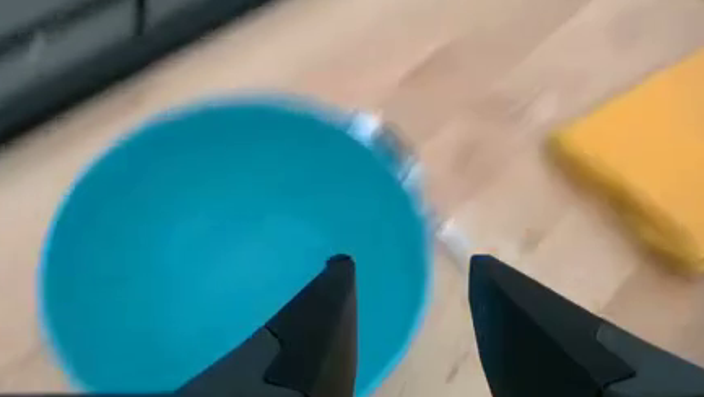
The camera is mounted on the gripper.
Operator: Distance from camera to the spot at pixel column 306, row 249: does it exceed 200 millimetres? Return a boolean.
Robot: true
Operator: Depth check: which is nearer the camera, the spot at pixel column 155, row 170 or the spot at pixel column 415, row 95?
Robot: the spot at pixel column 155, row 170
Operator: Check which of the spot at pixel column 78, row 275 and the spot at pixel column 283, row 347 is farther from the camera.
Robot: the spot at pixel column 78, row 275
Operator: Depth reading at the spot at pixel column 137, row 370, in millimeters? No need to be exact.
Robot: approximately 211 millimetres
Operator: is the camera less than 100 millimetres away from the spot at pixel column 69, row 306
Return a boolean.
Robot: false
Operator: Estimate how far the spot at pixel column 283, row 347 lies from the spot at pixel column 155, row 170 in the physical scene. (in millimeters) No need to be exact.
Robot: approximately 192 millimetres
